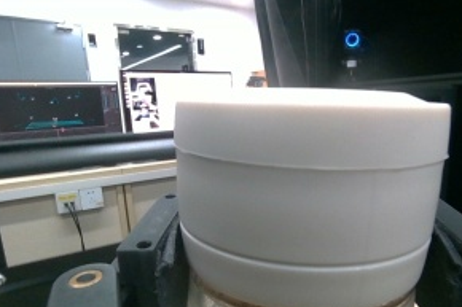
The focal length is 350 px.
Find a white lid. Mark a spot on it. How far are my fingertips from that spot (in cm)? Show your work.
Where the fingertips would meet: at (290, 210), depth ≈ 11.4 cm
White lid: at (309, 188), depth ≈ 5.9 cm
Ahead = object depth − fingertip depth = 5.9 − 11.4 = -5.5 cm
Right of the fingertips ≈ -0.1 cm
Down from the fingertips ≈ -0.7 cm
Straight-line distance = √(ahead² + right² + down²) = √((-5.5)² + (-0.1)² + (-0.7)²) = 5.5 cm
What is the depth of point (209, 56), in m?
3.77
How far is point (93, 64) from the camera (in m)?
3.17
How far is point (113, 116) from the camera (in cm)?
177.6
